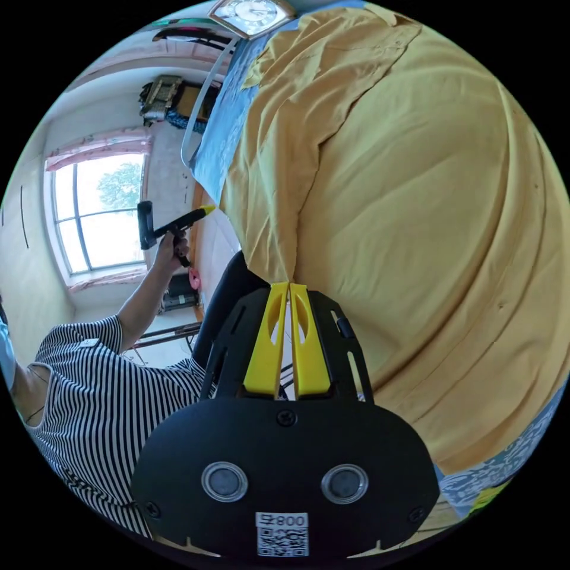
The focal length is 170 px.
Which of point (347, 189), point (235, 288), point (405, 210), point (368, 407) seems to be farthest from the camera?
point (235, 288)

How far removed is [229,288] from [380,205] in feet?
1.199

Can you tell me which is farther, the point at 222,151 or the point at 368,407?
the point at 222,151

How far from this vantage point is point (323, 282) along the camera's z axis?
0.230 metres

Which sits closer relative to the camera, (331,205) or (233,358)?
(233,358)

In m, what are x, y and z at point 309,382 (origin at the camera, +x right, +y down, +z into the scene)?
(0.009, 0.037, 0.061)

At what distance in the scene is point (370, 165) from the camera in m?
0.145

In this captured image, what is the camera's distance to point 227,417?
43 mm

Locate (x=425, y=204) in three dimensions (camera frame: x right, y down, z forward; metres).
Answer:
(0.136, -0.084, 0.116)

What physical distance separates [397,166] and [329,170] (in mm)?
92

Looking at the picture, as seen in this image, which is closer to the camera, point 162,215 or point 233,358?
point 233,358

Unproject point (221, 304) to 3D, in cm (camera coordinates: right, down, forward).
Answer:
(-16.8, 3.7, 41.5)

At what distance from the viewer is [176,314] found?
3.675 m

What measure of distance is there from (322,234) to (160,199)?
3.508m

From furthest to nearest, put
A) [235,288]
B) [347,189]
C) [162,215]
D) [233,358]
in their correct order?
[162,215], [235,288], [347,189], [233,358]

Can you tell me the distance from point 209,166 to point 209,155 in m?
0.072

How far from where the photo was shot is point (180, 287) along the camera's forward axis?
3522 mm

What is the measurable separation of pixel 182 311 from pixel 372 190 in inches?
182.50

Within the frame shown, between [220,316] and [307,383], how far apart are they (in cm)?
40.3

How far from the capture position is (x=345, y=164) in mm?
166

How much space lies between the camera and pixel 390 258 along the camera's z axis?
157 millimetres

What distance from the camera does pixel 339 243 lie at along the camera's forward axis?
0.658 feet

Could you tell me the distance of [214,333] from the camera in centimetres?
43.0
